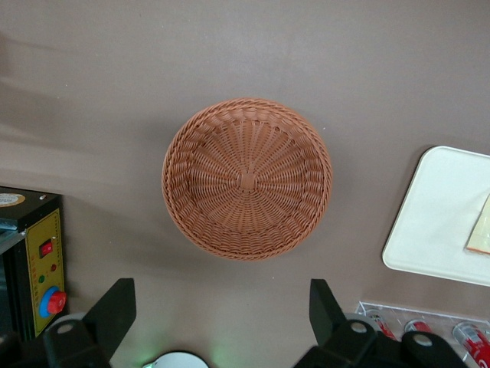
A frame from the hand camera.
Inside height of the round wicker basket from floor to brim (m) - 0.05 m
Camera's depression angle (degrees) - 72 degrees
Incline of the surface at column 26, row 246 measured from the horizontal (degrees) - 86 degrees
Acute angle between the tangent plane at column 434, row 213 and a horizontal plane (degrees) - 0 degrees
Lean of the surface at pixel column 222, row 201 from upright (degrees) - 85 degrees
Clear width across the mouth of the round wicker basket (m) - 0.27 m
